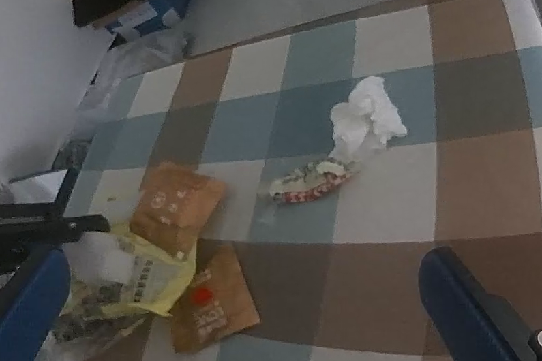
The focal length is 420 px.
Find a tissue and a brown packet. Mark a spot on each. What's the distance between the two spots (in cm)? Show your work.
Tissue: at (366, 120), depth ≈ 25.8 cm
Brown packet: at (215, 308), depth ≈ 25.2 cm
Offset in the image plane ≈ 15.4 cm
Depth offset = 25.8 - 25.2 = 0.6 cm
Straight-line distance = √(offset in the image plane² + depth offset²) = √(15.4² + 0.6²) = 15.4 cm
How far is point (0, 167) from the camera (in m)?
1.069
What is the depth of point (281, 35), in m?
0.382
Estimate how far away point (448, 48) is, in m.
0.273
